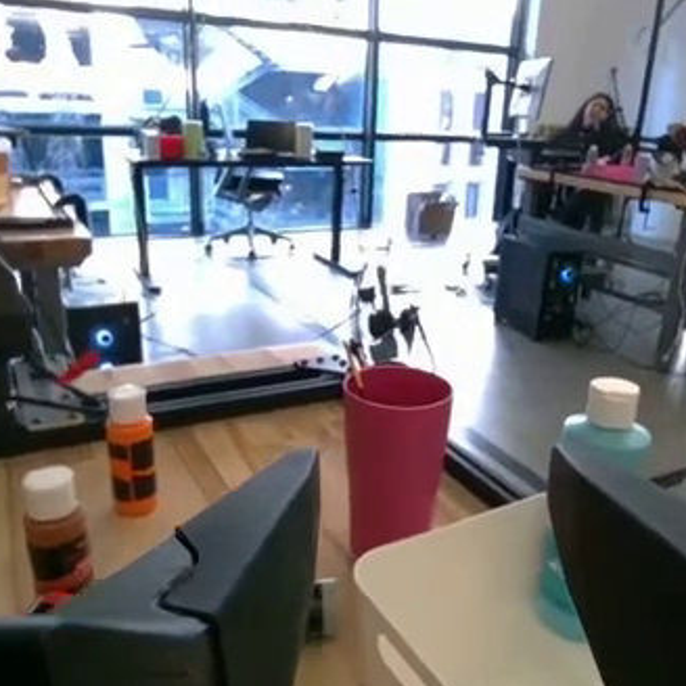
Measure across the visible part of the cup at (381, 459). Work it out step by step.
Real size ~ 6.6 cm
Opposite edges: (346, 459), (442, 459)
Apparent size = 442 - 346 = 96 px
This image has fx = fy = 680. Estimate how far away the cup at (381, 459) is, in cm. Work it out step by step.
Distance = focal length * real size / apparent size = 680 * 6.6 / 96 = 46.8 cm
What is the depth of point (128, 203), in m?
4.360
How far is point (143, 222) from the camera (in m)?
4.140
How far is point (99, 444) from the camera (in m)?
0.639
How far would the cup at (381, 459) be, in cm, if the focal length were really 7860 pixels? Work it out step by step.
Distance = focal length * real size / apparent size = 7860 * 6.6 / 96 = 540.4 cm
